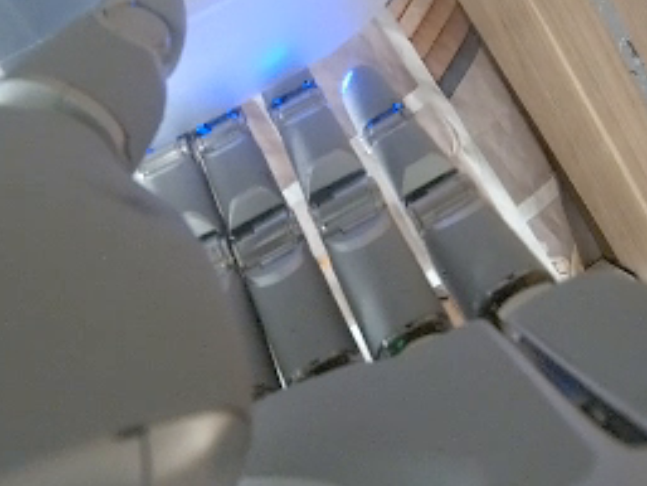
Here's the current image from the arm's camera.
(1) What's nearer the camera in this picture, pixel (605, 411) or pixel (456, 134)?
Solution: pixel (605, 411)
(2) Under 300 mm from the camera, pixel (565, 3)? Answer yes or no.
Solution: no
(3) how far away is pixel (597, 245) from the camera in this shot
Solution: 647 mm
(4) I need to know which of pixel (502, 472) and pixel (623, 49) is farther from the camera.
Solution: pixel (623, 49)
